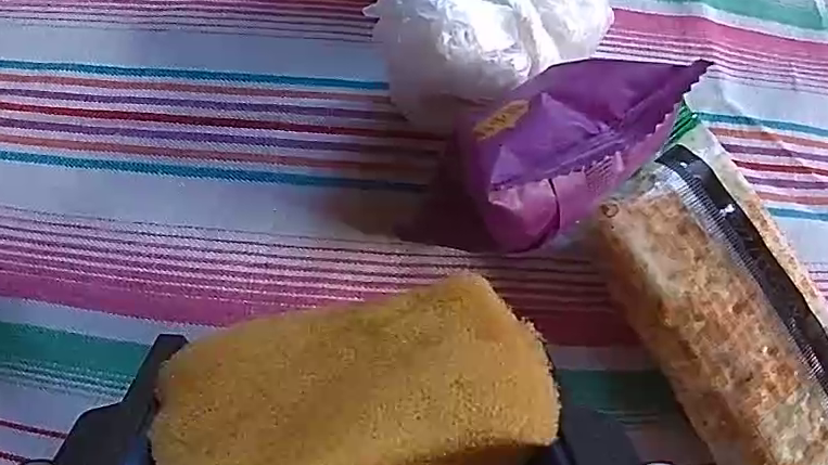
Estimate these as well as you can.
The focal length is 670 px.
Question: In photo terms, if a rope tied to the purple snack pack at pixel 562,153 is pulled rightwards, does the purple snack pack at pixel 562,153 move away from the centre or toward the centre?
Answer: Away from the centre.

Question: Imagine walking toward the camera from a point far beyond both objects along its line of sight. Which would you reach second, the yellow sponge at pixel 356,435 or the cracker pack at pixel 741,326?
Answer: The yellow sponge.

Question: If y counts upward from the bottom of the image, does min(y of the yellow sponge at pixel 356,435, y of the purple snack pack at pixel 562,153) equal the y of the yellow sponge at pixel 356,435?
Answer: Yes.

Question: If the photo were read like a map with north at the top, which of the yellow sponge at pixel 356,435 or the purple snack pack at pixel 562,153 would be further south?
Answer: The yellow sponge.

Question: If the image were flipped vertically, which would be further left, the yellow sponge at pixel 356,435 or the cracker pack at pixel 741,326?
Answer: The yellow sponge.

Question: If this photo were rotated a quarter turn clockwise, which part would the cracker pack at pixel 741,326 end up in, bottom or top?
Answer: Bottom.

